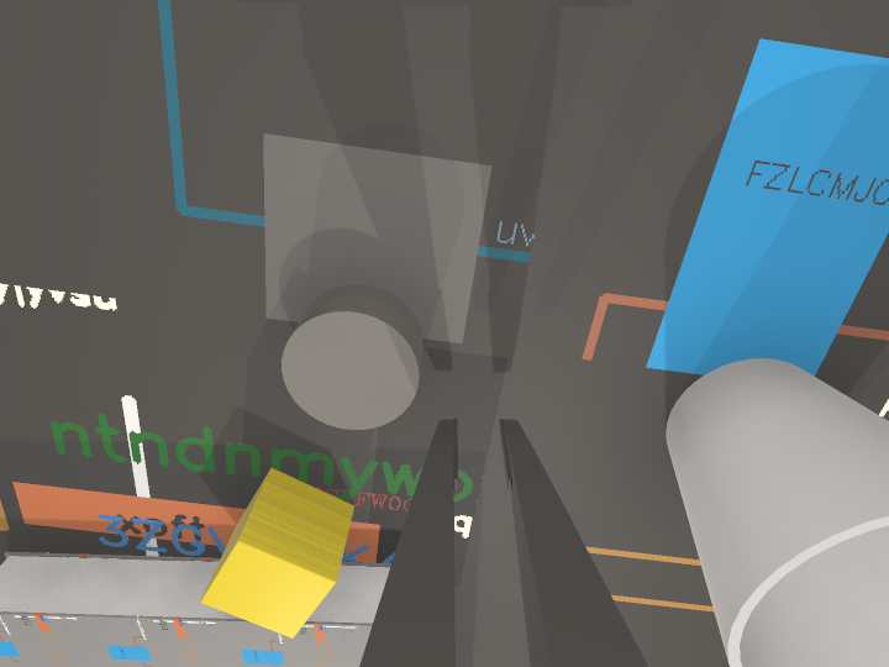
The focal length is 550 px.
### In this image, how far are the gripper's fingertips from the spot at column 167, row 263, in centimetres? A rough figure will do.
The spot at column 167, row 263 is 12 centimetres away.

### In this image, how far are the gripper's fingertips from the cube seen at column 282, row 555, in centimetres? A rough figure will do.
The cube seen at column 282, row 555 is 9 centimetres away.

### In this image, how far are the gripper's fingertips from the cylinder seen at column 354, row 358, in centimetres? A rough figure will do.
The cylinder seen at column 354, row 358 is 5 centimetres away.

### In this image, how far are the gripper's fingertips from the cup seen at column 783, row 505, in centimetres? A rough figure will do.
The cup seen at column 783, row 505 is 9 centimetres away.

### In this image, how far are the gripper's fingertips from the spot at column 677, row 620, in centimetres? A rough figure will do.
The spot at column 677, row 620 is 16 centimetres away.

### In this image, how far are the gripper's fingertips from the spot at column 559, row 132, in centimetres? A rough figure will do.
The spot at column 559, row 132 is 10 centimetres away.

